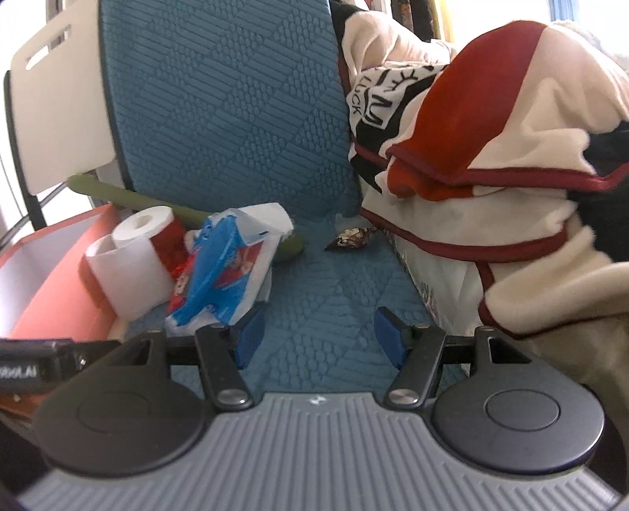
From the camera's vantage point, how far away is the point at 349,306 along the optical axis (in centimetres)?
30.8

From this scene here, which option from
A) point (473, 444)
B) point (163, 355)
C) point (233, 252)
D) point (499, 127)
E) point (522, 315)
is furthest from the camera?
point (233, 252)

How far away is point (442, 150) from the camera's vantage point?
0.671 feet

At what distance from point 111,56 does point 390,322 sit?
501mm

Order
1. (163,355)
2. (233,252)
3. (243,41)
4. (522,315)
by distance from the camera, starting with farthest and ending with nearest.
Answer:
(243,41), (233,252), (522,315), (163,355)

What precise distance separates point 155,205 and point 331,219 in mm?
275

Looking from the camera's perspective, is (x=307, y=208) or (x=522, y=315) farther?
(x=307, y=208)

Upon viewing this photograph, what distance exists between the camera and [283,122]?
0.392 meters

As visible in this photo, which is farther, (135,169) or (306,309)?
(135,169)

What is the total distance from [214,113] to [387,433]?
42.7 cm

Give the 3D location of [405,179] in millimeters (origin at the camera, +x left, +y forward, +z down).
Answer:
(-73, 234, -56)

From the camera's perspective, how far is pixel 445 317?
0.246 m

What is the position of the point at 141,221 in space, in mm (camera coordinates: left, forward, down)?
(245, 347, -32)

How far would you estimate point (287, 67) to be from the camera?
0.354 m

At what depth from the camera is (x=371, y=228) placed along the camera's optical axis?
39.7cm

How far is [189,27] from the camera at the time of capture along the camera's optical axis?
0.299m

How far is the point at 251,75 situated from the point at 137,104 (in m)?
0.179

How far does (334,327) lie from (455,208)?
0.165 meters

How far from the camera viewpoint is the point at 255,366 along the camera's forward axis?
0.843 feet

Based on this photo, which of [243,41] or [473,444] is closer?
[473,444]

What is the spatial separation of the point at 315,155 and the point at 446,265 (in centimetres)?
26.0

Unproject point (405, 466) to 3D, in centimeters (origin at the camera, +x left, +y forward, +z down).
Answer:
(-1.4, 3.7, 3.7)

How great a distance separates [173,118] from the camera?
0.358 m
